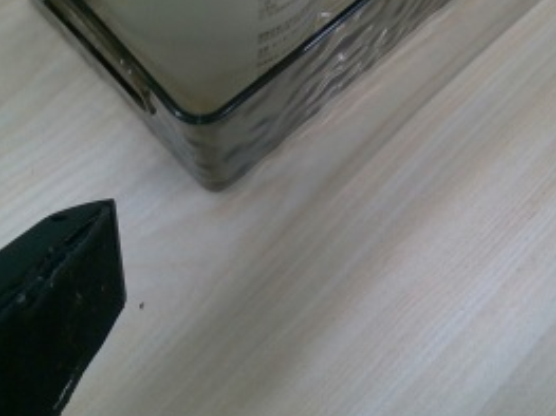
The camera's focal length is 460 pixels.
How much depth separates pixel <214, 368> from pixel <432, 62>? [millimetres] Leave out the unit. 46
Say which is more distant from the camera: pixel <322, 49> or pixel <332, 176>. pixel <332, 176>
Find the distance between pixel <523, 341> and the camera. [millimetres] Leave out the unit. 201
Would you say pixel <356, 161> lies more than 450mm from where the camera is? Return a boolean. False
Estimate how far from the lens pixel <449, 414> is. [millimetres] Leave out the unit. 192
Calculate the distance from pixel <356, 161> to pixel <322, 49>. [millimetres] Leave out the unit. 76
